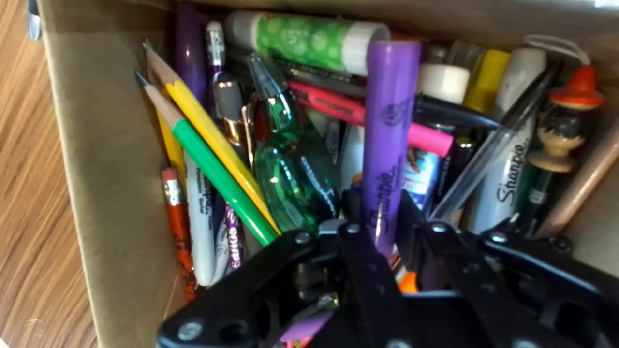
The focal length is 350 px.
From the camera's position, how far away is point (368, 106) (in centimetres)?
12.9

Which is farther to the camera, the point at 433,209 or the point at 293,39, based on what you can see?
the point at 433,209

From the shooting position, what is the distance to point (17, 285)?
277 mm

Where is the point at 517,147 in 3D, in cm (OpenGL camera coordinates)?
(9.2, 1.3, -15.9)

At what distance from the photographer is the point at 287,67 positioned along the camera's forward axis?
0.15m

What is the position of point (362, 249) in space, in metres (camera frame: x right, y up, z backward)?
(0.016, -0.023, -0.111)

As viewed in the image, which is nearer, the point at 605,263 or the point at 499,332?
the point at 499,332

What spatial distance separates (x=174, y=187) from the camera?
171 millimetres

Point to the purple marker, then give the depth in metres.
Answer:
(392, 102), 0.123 metres

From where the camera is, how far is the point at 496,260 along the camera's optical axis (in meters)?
0.12

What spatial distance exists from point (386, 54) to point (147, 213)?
4.83 inches

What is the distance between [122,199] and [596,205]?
0.19 m

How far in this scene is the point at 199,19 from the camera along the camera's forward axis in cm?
15.8

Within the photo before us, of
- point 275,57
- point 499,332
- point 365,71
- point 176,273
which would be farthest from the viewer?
point 176,273

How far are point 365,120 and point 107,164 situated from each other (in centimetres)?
9.6

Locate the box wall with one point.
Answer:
(113, 184)

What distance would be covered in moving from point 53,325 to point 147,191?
0.23 meters

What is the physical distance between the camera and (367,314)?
0.258ft

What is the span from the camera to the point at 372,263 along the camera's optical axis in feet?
0.33
